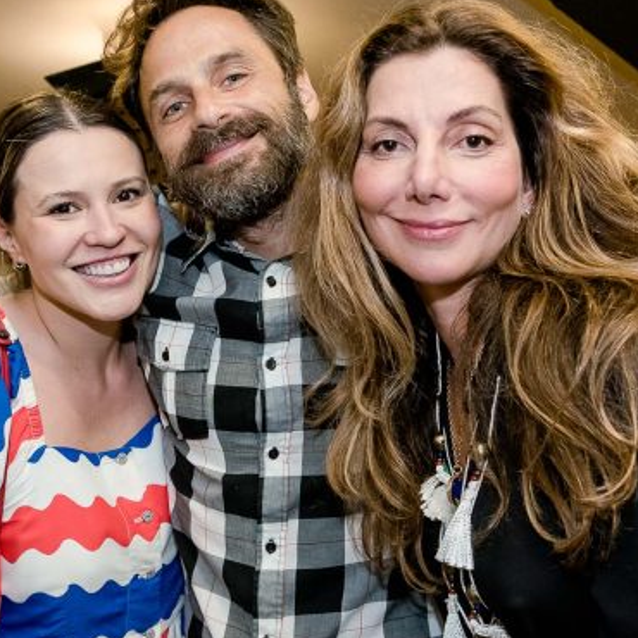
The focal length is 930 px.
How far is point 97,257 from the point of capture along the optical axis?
157cm

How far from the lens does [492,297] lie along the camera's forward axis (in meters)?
1.33

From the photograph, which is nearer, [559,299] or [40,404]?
[559,299]

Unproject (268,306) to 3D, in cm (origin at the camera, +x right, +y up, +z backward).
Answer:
(-9, 2, -161)

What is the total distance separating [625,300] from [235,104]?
909 mm

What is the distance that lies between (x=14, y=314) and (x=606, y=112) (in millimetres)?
1060

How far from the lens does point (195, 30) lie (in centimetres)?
186

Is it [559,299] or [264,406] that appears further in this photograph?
[264,406]

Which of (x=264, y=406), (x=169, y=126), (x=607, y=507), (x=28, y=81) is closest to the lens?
(x=607, y=507)

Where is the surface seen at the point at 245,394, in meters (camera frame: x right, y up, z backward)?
(-0.12, -0.13, -1.56)

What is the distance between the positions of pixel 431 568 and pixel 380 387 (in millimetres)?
286

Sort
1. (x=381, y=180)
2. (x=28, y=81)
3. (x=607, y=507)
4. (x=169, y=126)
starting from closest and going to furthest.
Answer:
(x=607, y=507) < (x=381, y=180) < (x=169, y=126) < (x=28, y=81)

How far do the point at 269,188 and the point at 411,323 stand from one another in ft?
1.28

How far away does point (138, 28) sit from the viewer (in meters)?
1.97

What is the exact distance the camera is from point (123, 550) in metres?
1.56

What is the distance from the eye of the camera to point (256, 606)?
4.89 feet

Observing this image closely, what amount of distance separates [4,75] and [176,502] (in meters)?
3.04

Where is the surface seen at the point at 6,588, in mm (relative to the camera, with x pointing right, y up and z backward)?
(-504, -435, -1479)

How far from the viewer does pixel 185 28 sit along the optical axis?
6.14 feet

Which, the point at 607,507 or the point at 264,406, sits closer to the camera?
the point at 607,507

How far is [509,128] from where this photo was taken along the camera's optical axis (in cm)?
131

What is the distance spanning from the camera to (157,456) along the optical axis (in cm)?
169

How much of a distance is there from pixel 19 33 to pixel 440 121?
9.41 ft
